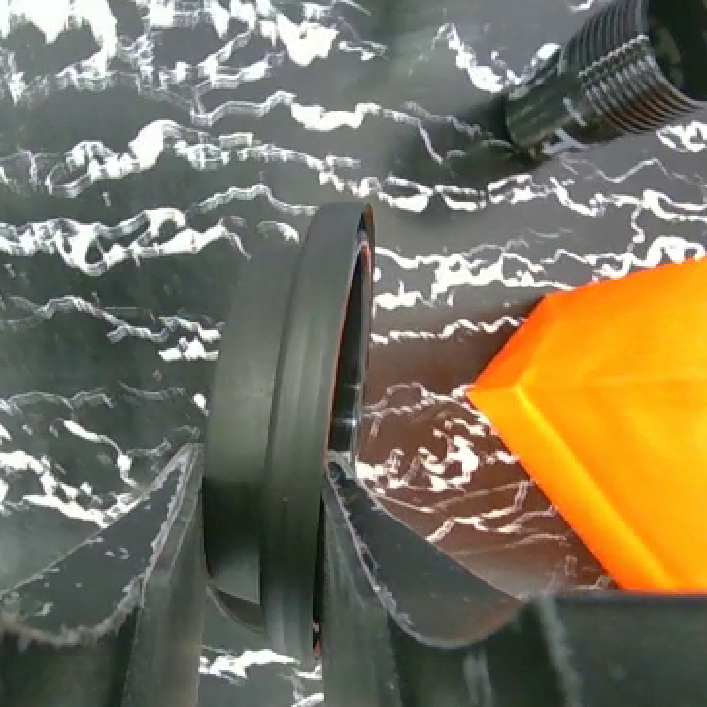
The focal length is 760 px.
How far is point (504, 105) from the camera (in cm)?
57.3
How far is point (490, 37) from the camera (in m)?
0.578
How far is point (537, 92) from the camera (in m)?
0.528
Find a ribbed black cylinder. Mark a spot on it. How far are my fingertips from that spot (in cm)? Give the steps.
Where the fingertips would meet: pixel (258, 465), depth ≈ 14.9 cm
Ribbed black cylinder: pixel (620, 74), depth ≈ 46.3 cm
Forward = object depth − fingertip depth = 46.3 − 14.9 = 31.4 cm
Right of the fingertips ≈ 21.8 cm
Down from the fingertips ≈ -19.8 cm
Total distance = √(forward² + right² + down²) = √(31.4² + 21.8² + (-19.8)²) = 43.0 cm
